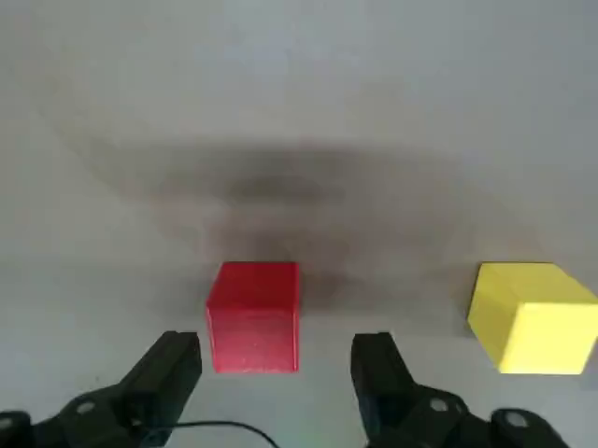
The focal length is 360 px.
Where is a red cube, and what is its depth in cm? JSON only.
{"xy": [254, 315], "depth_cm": 18.3}
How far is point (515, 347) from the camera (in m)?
0.20
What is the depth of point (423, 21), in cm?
18.2
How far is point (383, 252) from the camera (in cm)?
23.3
